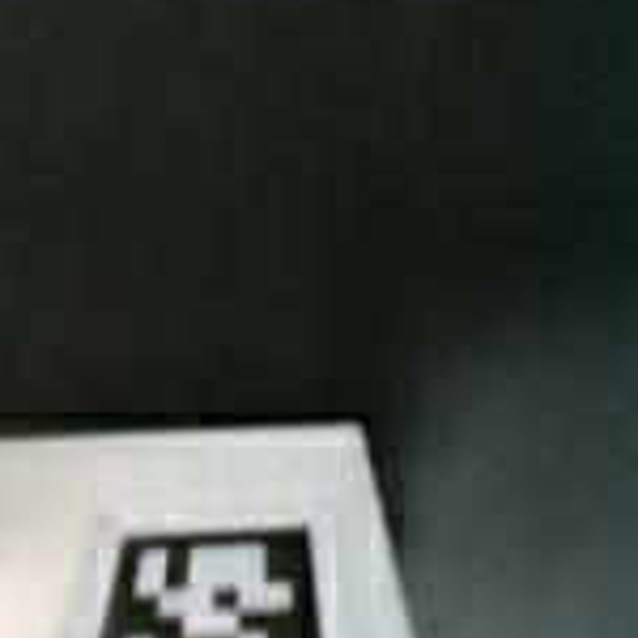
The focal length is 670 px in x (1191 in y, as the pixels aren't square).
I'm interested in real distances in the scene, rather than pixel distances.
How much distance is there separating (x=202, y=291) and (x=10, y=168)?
0.089 ft

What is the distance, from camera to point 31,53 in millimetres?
87

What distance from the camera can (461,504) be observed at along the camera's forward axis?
0.100 m

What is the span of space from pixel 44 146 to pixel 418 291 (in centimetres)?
5.2

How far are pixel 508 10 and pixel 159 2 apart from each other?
0.151 feet

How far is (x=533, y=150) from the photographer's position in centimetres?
9.4

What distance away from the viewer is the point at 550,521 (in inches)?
4.01

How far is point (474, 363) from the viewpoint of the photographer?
3.84 inches

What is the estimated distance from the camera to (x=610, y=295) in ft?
0.321

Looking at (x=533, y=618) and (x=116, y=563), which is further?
(x=533, y=618)

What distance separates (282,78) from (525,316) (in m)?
0.039

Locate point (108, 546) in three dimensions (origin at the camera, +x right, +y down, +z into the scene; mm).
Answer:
(-27, 17, 85)

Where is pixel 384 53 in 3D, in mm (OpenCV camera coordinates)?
(9, -20, 90)

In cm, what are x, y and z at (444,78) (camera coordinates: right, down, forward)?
(1.7, -1.8, 9.2)

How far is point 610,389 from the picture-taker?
0.327 ft

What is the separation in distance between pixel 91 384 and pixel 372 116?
0.146 ft

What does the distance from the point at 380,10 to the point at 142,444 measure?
0.155 ft

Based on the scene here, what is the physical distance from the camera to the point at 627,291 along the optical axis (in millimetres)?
98

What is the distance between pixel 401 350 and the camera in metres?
0.096
